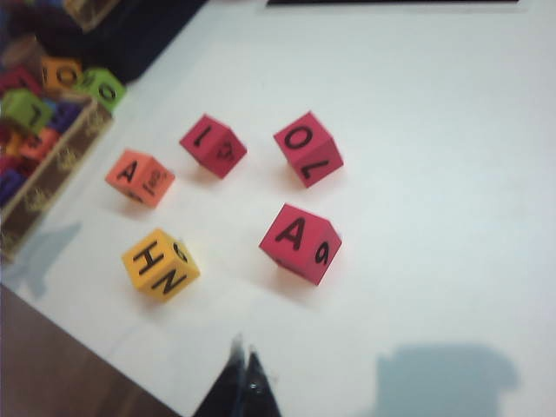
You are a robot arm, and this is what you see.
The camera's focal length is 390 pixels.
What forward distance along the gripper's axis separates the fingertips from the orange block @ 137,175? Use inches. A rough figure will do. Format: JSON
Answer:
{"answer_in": 14}
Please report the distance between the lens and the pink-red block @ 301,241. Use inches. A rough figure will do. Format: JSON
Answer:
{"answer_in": 14}
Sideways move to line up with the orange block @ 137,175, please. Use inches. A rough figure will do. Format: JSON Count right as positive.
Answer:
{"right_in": -7}
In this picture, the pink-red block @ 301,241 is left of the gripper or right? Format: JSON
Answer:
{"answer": "right"}
